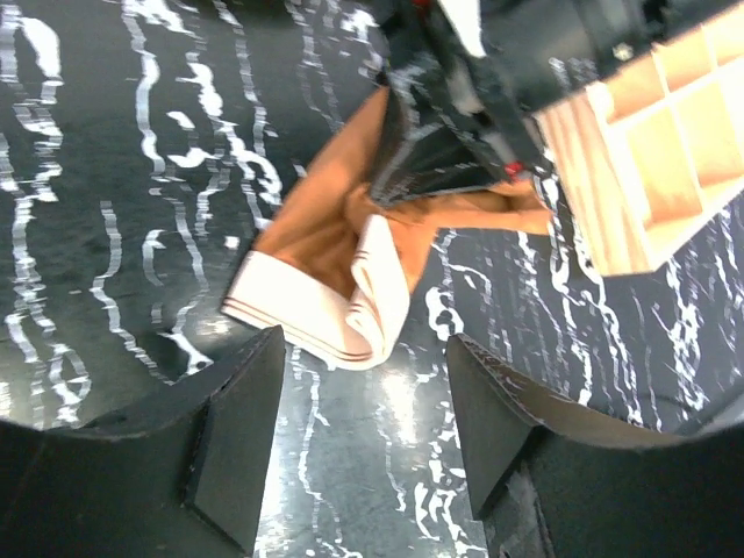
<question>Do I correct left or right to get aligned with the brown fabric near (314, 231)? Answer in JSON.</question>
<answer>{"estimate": "left"}</answer>
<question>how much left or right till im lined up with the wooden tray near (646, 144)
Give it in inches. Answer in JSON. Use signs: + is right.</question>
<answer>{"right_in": 10.1}</answer>
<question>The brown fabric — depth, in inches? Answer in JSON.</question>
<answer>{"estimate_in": 9.8}</answer>
